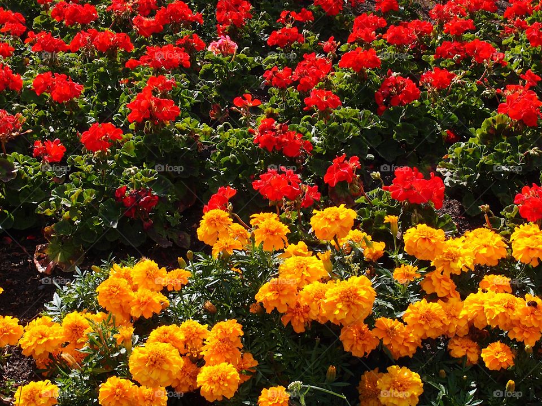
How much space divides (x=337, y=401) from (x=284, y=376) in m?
0.28

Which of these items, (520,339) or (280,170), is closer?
(520,339)

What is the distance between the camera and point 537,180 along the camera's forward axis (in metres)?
4.91

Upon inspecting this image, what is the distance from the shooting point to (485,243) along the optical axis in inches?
126

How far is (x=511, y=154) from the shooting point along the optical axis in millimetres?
4684

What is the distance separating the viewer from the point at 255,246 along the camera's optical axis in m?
3.17

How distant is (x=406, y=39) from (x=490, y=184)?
6.29 ft

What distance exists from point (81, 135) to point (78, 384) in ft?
8.62

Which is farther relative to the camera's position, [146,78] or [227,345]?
[146,78]

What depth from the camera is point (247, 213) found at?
4.51 meters

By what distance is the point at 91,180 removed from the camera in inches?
173

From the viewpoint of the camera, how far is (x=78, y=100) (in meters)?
5.29

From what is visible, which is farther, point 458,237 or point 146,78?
point 146,78

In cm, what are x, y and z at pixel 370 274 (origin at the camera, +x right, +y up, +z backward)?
(55, -40, -333)

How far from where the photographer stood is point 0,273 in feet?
13.8

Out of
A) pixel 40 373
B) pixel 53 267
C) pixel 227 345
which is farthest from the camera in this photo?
pixel 53 267

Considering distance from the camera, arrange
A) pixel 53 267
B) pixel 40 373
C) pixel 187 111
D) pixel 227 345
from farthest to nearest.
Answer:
pixel 187 111 → pixel 53 267 → pixel 40 373 → pixel 227 345

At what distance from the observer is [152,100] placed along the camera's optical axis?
14.6 feet

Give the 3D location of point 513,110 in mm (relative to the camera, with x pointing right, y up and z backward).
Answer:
(1888, 719, -4691)

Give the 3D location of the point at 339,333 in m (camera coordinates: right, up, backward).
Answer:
(0.35, -0.67, -3.07)

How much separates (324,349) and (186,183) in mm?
2160

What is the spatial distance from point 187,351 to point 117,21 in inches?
188

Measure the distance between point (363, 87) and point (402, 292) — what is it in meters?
2.75
